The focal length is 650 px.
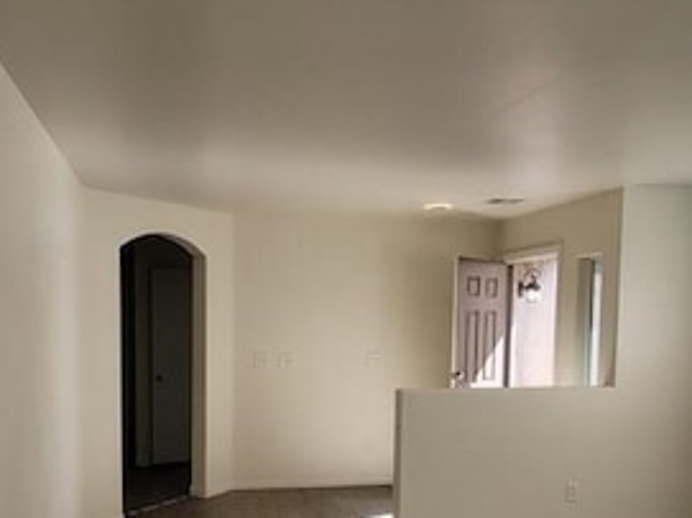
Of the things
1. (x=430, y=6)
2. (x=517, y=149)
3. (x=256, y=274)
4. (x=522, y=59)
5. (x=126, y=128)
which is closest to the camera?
(x=430, y=6)

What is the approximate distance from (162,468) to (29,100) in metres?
4.63

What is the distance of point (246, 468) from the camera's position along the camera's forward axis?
5.52 meters

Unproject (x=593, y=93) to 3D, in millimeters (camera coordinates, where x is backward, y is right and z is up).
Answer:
(-2817, 922, 601)

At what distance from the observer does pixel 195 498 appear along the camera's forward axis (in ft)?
16.9

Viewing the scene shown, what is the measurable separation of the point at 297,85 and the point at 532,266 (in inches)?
162

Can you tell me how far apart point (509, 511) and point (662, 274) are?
1.95 meters

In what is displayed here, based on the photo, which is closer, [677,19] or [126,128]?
[677,19]

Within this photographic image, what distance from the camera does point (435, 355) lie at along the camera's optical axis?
628 centimetres

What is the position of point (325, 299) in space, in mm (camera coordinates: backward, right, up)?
(-5904, -227, -412)

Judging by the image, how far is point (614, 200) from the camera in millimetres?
4918

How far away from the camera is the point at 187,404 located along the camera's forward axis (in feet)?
21.3

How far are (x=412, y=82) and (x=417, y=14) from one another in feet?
1.89

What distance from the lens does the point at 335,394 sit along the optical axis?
19.3ft

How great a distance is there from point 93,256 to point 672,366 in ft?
13.6

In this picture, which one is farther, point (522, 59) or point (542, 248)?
point (542, 248)

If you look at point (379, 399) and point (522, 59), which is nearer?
point (522, 59)

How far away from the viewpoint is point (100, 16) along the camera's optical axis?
1915 millimetres

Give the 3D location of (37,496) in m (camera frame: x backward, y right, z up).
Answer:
(-2.51, -1.34, -1.02)

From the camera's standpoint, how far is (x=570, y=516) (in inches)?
181

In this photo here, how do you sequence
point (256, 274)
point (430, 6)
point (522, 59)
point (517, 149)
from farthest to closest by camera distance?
point (256, 274) → point (517, 149) → point (522, 59) → point (430, 6)

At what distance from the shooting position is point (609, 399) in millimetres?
4725

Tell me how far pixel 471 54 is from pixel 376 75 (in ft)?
1.08
